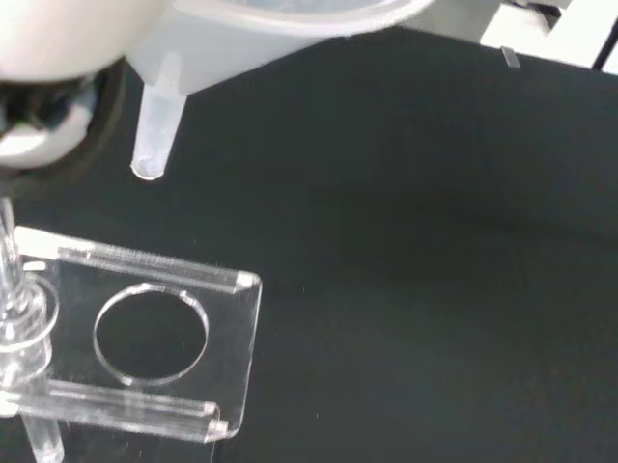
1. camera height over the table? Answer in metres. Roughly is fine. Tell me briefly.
The camera is at 0.41 meters.
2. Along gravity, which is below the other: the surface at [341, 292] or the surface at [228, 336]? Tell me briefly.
It's the surface at [341, 292].
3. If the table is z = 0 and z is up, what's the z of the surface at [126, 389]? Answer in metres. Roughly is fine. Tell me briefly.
Its height is 0.18 meters.
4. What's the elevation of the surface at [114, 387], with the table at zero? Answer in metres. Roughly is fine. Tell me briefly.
It's 0.18 meters up.
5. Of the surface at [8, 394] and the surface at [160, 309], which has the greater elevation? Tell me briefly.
The surface at [8, 394] is higher.
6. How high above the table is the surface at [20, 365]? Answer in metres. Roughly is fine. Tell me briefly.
It's 0.18 meters up.
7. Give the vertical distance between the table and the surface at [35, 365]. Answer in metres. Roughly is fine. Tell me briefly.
Its height is 0.18 meters.
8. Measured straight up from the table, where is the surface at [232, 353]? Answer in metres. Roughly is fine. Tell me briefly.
Its height is 0.18 meters.
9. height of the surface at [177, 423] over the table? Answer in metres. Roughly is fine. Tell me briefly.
It's 0.17 meters up.
